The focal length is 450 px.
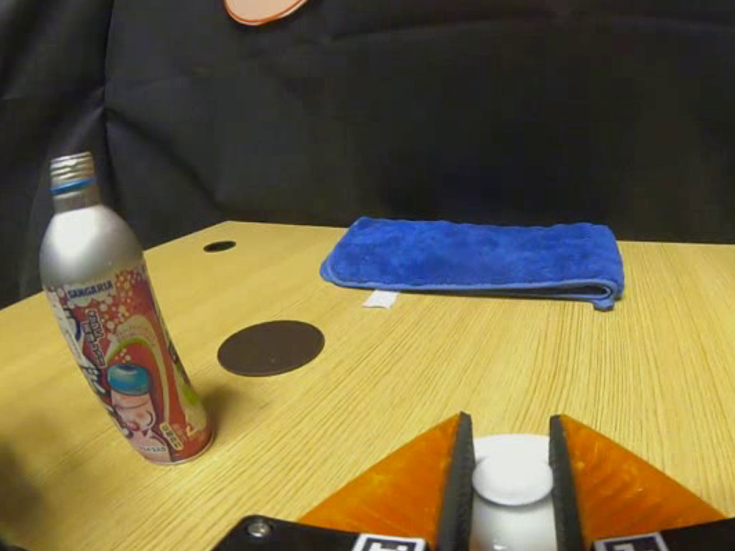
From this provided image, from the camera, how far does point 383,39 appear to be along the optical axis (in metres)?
0.480

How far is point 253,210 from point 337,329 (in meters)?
0.429

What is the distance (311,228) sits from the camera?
0.705m

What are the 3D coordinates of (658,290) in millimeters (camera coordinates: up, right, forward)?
(-23, 276, 358)

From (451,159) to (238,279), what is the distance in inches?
12.68

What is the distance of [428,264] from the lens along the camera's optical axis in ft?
1.592

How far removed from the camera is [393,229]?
581 millimetres

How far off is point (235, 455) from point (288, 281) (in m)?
0.300

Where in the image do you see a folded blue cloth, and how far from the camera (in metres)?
(474, 258), 0.477 metres

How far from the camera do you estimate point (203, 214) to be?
83.8 cm

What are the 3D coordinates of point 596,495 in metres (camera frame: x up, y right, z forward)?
(-0.068, 0.053, 0.092)

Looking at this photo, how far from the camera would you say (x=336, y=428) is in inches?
10.55

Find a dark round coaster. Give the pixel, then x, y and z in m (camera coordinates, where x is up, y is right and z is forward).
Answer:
(271, 347), at (-0.072, -0.087, 0.383)

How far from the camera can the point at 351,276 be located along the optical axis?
497 mm

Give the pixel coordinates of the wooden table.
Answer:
[723, 414]

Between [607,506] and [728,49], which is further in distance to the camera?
[728,49]

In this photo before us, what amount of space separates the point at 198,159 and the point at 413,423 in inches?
28.26

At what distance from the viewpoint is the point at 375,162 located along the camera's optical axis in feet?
1.899

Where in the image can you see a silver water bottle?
(122, 332)

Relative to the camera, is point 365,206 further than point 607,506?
Yes

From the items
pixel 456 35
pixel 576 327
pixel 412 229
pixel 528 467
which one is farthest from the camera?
pixel 412 229
